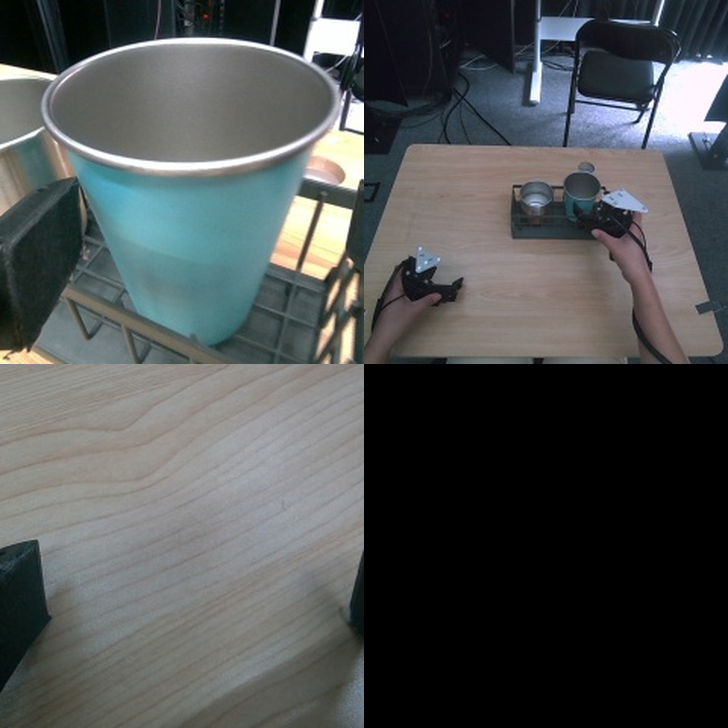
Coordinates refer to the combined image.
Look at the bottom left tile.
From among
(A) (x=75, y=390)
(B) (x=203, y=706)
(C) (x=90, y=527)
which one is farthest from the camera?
(A) (x=75, y=390)

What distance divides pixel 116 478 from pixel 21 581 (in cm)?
5.6

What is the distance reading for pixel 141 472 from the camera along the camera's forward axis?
0.120 meters

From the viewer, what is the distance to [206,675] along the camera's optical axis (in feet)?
0.299

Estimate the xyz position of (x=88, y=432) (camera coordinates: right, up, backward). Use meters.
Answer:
(-0.037, 0.044, -0.127)

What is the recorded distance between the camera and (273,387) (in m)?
0.142

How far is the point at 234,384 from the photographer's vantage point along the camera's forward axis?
14.2 cm

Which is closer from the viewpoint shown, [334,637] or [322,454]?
[334,637]

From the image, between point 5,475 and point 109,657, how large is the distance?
0.076 metres

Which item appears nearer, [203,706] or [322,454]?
[203,706]

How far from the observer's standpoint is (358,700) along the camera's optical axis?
9.0 centimetres

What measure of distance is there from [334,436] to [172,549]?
81 millimetres

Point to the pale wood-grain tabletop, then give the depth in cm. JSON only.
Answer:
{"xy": [187, 477], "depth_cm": 12.0}

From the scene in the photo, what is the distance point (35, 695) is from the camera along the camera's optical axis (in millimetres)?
87

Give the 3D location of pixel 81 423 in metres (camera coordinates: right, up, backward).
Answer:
(-0.040, 0.048, -0.128)

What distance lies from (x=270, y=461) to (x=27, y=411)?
0.098m

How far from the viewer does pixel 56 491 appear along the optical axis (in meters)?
0.115

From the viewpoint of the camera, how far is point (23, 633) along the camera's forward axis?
0.248 feet
